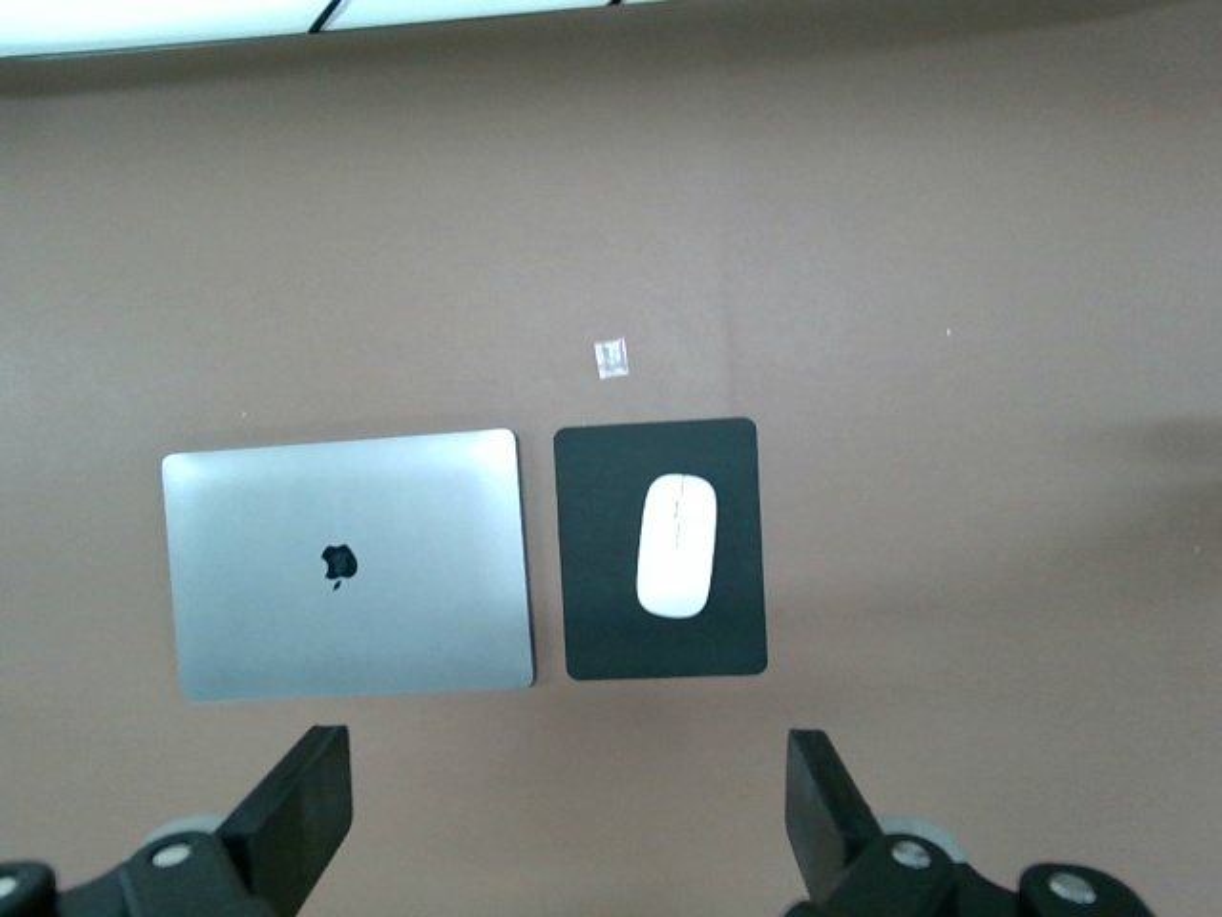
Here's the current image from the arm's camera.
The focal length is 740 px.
Planning a pinch grasp on the laptop near (340, 568): how wide is it? I need it in mm. Tell me briefly.
Best guess: 211 mm.
Check whether the width of the white mouse near (680, 501) is under 30 mm.
no
Where along the depth axis is the white mouse near (680, 501), counting from the camera? I need it in mm. Tell me briefly.
Approximately 590 mm.
What's your best estimate of how long the white mouse near (680, 501) is? I need it in mm. Tell me briefly.
117 mm, roughly.
